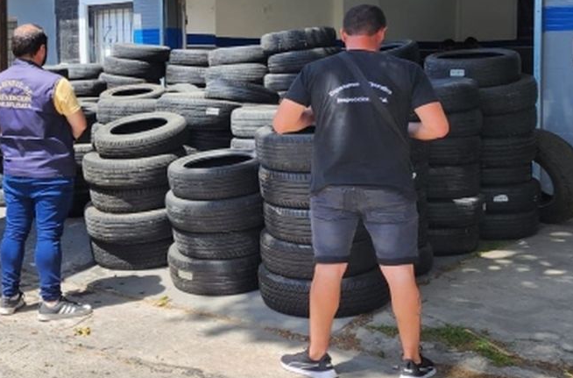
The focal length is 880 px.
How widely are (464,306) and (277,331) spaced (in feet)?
4.23

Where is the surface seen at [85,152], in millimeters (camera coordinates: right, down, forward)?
(-2027, -366, 8766)

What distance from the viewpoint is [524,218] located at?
26.2 feet

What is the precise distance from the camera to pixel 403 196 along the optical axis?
465 centimetres

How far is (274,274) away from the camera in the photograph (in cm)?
590

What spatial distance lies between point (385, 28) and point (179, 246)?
251 cm

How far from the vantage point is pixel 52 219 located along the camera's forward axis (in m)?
5.73

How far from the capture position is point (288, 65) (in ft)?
27.3

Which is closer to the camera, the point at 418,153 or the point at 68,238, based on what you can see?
the point at 418,153

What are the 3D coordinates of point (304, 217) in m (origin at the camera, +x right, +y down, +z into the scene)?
(0.10, 0.17, 5.70)

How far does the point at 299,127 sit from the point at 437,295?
6.84 ft

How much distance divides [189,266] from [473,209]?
2.36 metres

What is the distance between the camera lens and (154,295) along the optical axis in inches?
255

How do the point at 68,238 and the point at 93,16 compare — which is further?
the point at 93,16

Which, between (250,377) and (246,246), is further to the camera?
(246,246)

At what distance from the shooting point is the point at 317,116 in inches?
186

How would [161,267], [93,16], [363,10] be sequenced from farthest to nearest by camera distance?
[93,16], [161,267], [363,10]

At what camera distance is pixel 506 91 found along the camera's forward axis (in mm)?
7872

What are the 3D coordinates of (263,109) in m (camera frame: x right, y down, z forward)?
(-0.20, -0.68, 7.51)

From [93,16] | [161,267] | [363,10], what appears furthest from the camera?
[93,16]

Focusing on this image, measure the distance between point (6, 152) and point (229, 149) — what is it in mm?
2155

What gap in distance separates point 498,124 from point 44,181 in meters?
4.02

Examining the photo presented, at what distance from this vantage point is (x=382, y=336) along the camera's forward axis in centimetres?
550
